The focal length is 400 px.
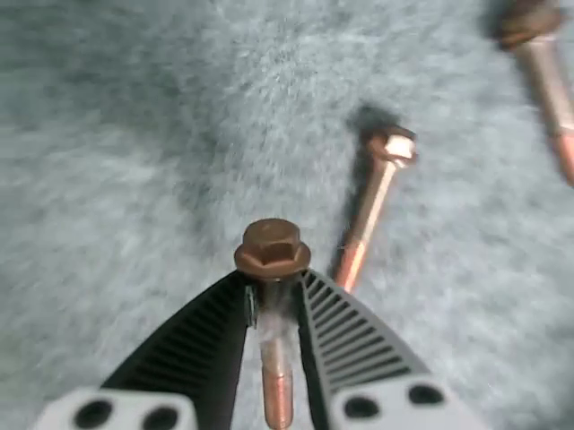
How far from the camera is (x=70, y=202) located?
0.17 m

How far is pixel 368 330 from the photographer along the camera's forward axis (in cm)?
9.7

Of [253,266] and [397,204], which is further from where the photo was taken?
[397,204]

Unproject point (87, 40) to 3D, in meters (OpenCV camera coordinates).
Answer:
(-0.068, -0.059, 0.139)

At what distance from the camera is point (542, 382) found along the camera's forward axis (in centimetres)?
19.5

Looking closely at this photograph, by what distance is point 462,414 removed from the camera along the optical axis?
7.1cm

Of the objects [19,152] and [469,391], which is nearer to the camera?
[19,152]

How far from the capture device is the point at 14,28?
0.14 metres

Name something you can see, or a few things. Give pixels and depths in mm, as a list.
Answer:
- copper bolt (271, 255): 112 mm

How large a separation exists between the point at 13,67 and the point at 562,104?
19.2 centimetres

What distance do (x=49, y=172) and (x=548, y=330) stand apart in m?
0.22

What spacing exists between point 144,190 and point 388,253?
0.10 m

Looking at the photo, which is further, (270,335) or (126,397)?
(270,335)

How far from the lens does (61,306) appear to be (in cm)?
18.7

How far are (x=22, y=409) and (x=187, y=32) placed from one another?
21.5cm

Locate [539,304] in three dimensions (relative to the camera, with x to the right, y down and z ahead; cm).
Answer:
(11.1, 4.0, 17.8)

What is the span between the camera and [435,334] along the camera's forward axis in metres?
0.19

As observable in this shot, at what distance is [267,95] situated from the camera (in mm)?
144
